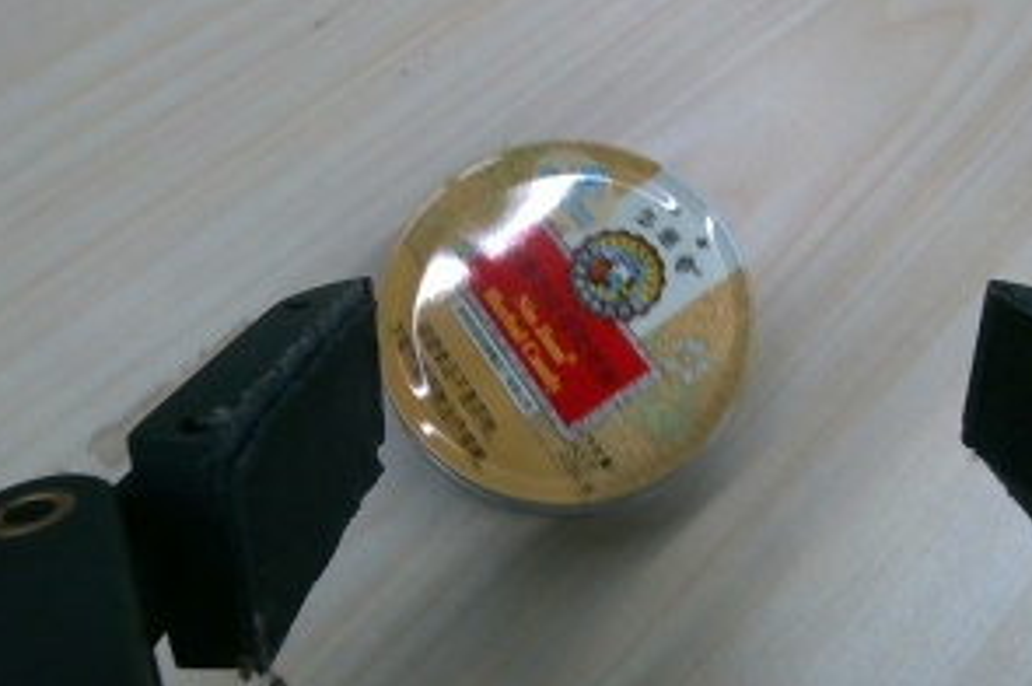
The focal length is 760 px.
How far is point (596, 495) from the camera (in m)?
0.128
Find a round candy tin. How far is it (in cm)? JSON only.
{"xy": [564, 306], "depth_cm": 13.9}
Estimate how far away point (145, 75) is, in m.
0.181
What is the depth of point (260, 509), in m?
0.066
